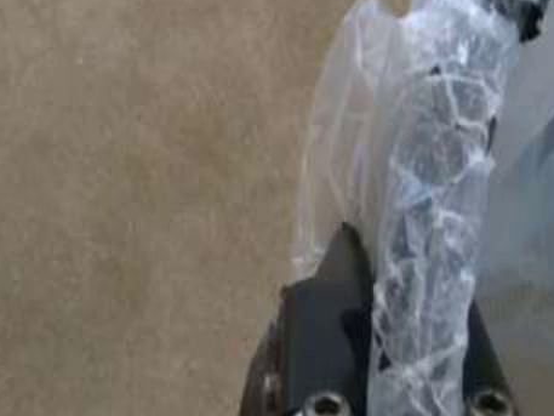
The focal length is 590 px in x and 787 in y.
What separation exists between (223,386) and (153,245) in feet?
0.396

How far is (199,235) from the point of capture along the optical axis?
0.585 meters

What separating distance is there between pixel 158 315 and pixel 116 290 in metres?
0.040

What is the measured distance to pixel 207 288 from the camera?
0.564 meters

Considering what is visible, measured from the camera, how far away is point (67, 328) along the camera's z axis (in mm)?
502

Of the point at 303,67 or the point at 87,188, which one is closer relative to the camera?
the point at 87,188

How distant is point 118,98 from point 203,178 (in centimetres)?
10.5

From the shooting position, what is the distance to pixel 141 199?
58.0cm

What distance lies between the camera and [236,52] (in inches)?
27.95

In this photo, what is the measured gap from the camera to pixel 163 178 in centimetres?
59.8

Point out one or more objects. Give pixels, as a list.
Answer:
- whitish bag liner (437, 198)

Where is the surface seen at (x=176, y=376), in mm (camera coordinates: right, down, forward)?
(-86, 110, 515)

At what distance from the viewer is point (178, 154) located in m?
0.618

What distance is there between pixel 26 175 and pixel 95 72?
0.390ft

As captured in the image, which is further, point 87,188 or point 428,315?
point 87,188

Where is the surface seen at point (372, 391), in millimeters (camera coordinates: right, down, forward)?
(17, 24, 101)

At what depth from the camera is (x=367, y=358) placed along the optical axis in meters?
0.109

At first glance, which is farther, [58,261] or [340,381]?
[58,261]
